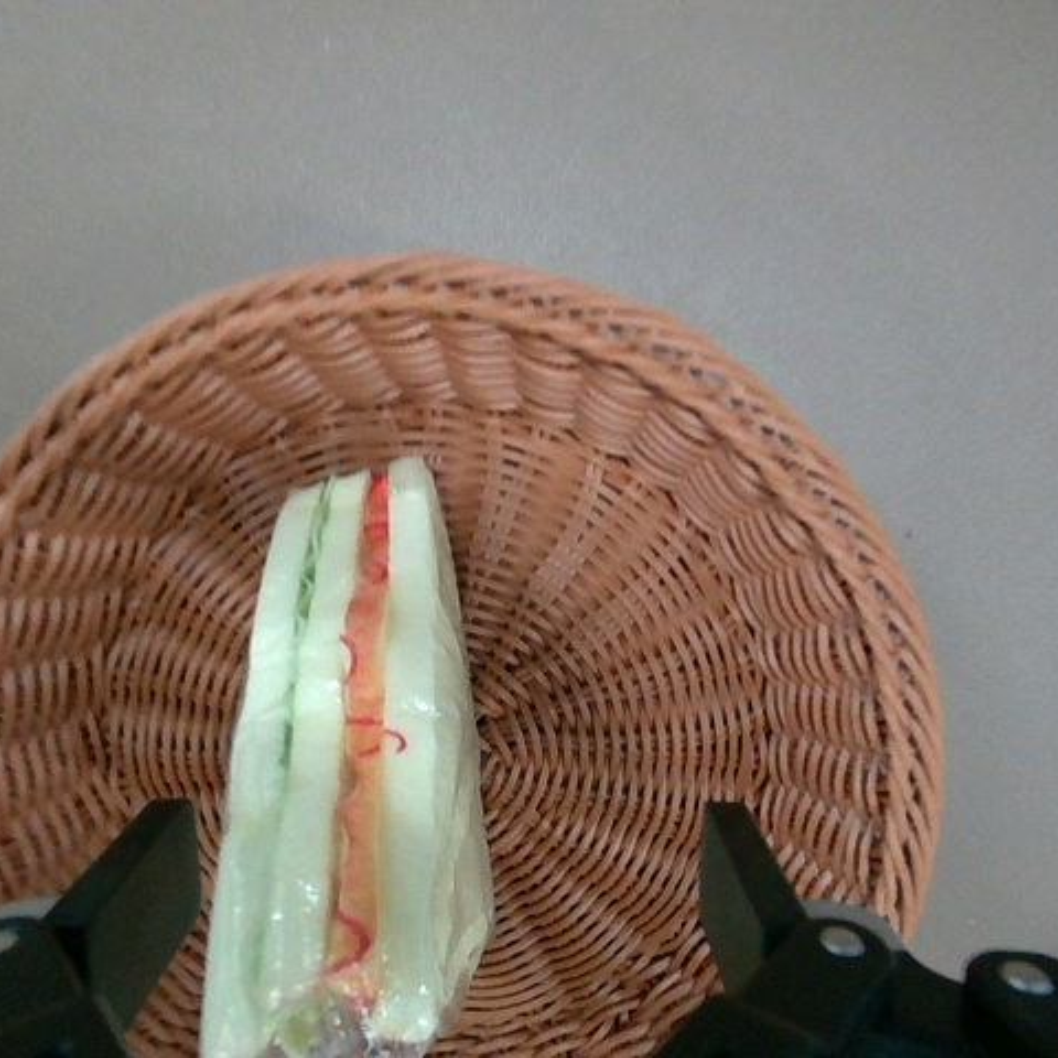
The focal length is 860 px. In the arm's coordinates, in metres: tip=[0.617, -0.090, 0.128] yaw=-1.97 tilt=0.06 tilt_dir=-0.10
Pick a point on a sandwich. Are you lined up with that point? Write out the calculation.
Sandwich: at (347, 761)
Where the gripper would land: (475, 716)
Offset right in the image ≈ -0.028 m
Offset up in the image ≈ -0.002 m
Image right, in the arm's axes = (cos(yaw), sin(yaw)) = (cos(-1.97), sin(-1.97)) = (-0.389, -0.921)
Image up, in the arm's axes = (-sin(yaw), cos(yaw)) = (0.921, -0.389)
Move = offset right × image right + offset up × image up = -0.028 × (-0.389, -0.921) + (-0.002) × (0.921, -0.389) = (0.009, 0.027) m
Goal = tip + move = (0.617, -0.090) + (0.009, 0.027) = (0.626, -0.063) m
Length of the move = √(0.009² + 0.027²) = 0.028 m
Lined up (within 0.02 m)? 0.028 ≥ 0.02, so no
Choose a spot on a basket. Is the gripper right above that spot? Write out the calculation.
Basket: at (735, 549)
Where the gripper would land: (475, 716)
Offset right in the image ≈ 0.078 m
Offset up in the image ≈ 0.037 m
Image right, in the arm's axes = (cos(yaw), sin(yaw)) = (cos(-1.97), sin(-1.97)) = (-0.389, -0.921)
Image up, in the arm's axes = (-sin(yaw), cos(yaw)) = (0.921, -0.389)
Move = offset right × image right + offset up × image up = 0.078 × (-0.389, -0.921) + 0.037 × (0.921, -0.389) = (0.004, -0.086) m
Goal = tip + move = (0.617, -0.090) + (0.004, -0.086) = (0.621, -0.176) m
Length of the move = √(0.004² + (-0.086)²) = 0.086 m
Lined up (within 0.02 m)? 0.086 ≥ 0.02, so no
